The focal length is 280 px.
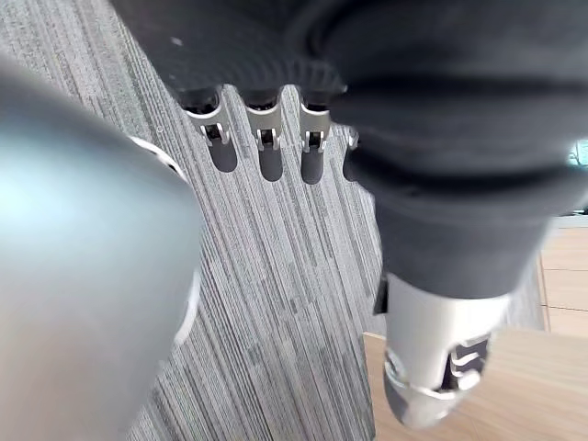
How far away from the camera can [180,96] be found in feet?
0.314

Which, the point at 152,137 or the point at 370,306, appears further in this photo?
the point at 370,306

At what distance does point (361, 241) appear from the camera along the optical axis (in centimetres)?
102.4

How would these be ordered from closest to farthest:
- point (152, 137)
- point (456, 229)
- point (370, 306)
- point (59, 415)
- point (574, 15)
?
1. point (574, 15)
2. point (456, 229)
3. point (59, 415)
4. point (152, 137)
5. point (370, 306)

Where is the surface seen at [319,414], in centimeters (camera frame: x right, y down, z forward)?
(5.2, 56.1, 83.7)

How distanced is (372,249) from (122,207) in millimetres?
1015

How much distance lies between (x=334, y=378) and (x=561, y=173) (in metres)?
0.972

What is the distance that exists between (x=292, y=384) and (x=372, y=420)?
43.9 centimetres

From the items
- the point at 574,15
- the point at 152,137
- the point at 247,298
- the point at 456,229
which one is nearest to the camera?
the point at 574,15

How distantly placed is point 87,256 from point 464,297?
0.129 m

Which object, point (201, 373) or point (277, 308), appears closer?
point (201, 373)

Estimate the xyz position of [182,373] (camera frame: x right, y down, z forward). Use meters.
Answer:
(-0.250, 0.304, 0.583)

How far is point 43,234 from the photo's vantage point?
0.092 metres

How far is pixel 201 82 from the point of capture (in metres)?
0.077

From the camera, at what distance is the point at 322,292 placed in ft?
2.868

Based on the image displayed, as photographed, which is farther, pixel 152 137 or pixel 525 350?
pixel 525 350

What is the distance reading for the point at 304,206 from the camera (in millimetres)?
846

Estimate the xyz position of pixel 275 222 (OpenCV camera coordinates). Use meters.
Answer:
(-0.074, -0.015, 0.768)

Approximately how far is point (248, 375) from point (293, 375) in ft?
0.496

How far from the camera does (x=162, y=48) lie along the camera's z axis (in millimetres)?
61

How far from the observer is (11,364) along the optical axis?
83mm

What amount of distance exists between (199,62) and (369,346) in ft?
3.147

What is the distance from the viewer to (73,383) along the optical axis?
10.1cm
